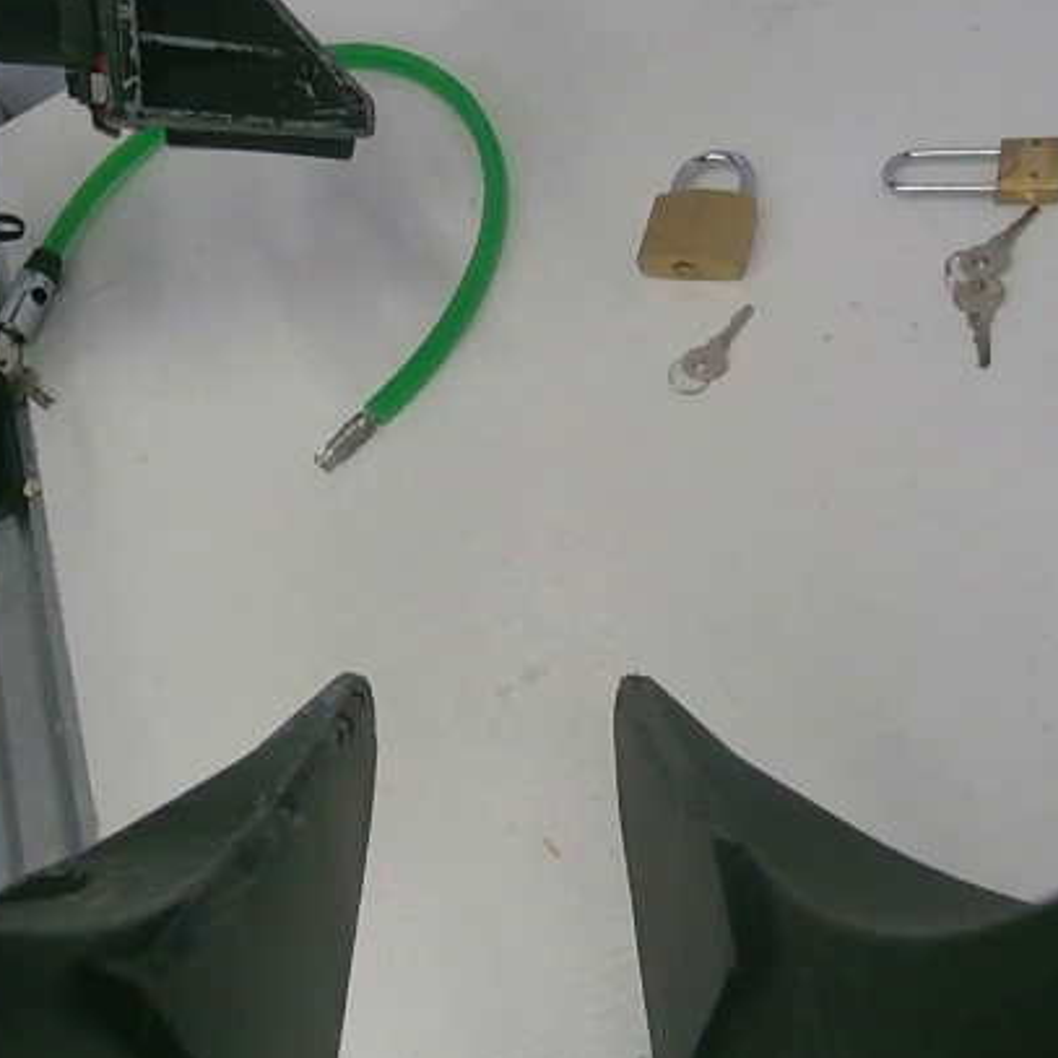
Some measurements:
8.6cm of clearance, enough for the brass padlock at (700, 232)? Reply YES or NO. YES
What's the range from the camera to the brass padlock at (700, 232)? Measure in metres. about 0.46m
